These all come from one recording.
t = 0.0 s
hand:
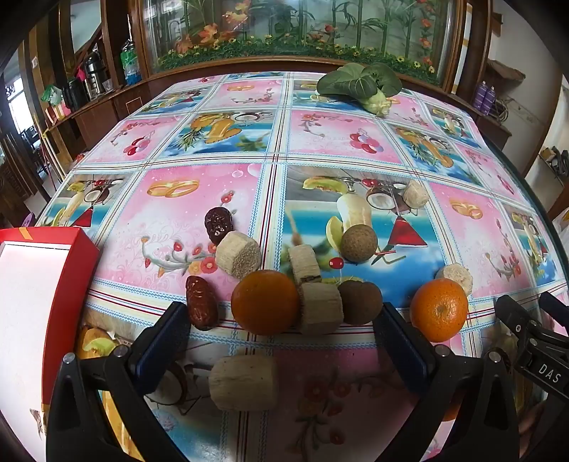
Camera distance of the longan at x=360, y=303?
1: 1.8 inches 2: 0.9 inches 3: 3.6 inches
3
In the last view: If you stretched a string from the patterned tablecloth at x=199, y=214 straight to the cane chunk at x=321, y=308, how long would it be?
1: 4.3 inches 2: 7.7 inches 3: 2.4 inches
1
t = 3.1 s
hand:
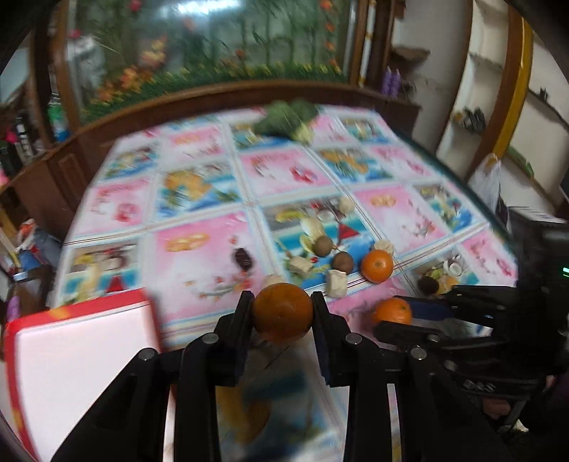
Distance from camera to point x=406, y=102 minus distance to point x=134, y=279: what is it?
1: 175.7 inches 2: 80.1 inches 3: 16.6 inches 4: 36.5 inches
4
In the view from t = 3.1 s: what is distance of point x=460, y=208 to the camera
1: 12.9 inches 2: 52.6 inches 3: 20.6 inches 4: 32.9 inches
1
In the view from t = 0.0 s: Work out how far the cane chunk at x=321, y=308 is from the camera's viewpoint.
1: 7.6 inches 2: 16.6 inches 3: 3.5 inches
3
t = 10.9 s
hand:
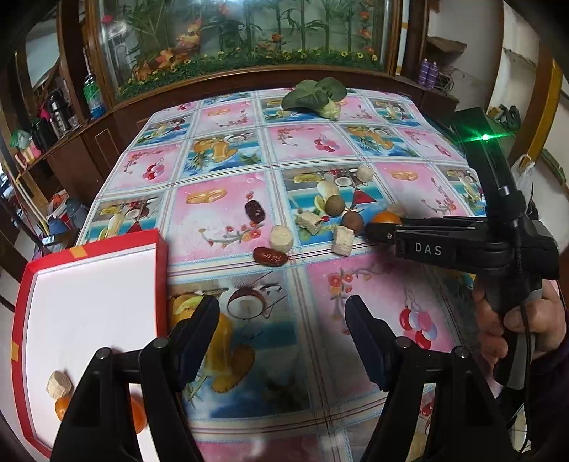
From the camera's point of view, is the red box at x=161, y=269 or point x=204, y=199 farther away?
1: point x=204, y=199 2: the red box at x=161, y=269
1
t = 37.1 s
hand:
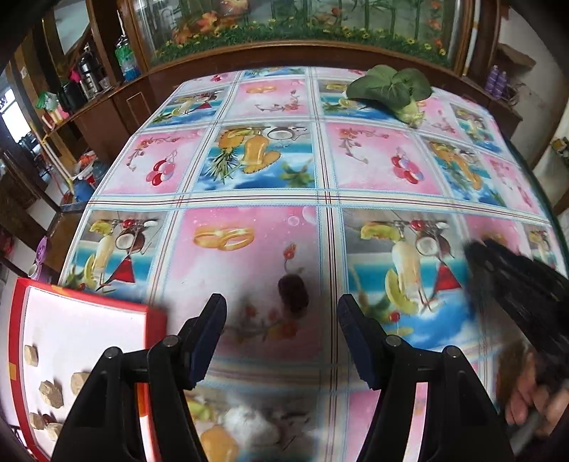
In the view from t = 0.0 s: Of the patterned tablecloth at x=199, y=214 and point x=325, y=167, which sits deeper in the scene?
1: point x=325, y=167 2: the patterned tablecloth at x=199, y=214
1
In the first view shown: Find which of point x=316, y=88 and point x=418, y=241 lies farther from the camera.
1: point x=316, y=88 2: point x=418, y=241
1
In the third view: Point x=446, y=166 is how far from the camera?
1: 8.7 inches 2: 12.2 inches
2
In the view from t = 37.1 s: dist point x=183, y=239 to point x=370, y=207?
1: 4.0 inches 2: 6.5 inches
2
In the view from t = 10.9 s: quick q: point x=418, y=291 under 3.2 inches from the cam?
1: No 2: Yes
1
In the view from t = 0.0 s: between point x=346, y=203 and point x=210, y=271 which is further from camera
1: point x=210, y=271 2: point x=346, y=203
2
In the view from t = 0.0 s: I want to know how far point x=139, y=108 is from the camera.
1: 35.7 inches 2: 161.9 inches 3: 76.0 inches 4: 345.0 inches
1
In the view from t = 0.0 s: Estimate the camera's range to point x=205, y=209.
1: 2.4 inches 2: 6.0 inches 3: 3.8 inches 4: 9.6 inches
2
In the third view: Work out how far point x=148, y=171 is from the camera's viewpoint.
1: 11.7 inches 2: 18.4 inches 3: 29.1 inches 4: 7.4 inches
1
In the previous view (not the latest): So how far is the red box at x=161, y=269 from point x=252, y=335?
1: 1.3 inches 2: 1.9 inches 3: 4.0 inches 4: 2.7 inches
3
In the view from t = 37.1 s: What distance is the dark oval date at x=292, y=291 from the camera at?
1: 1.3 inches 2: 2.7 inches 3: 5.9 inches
3
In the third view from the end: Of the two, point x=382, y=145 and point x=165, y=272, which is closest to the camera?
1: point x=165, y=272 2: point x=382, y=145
1
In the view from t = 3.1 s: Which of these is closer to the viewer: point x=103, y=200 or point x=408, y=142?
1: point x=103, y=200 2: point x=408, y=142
1
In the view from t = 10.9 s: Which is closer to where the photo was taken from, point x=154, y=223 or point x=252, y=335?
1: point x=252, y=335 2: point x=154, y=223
1
